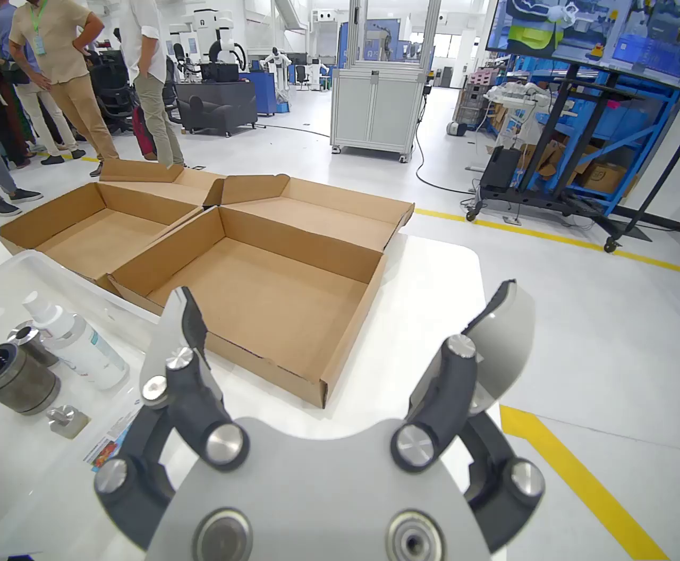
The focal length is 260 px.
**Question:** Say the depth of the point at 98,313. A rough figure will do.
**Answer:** 0.3 m

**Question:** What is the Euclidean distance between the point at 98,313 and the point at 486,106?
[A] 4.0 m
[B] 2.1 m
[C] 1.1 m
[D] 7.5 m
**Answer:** A

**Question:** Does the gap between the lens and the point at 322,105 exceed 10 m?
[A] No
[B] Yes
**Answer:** A

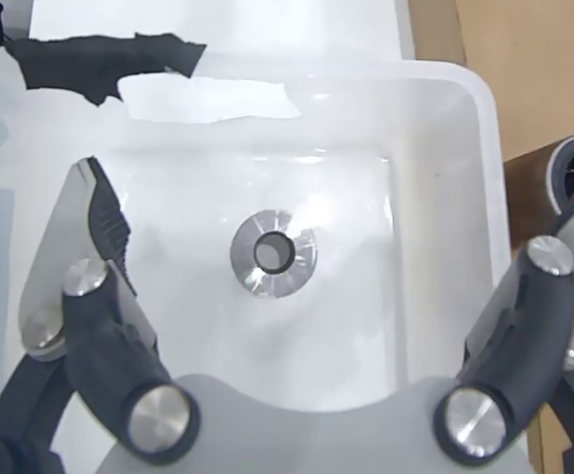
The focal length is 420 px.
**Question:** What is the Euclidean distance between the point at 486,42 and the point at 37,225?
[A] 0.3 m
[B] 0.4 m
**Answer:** A

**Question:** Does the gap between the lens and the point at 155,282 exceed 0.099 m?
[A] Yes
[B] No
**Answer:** A

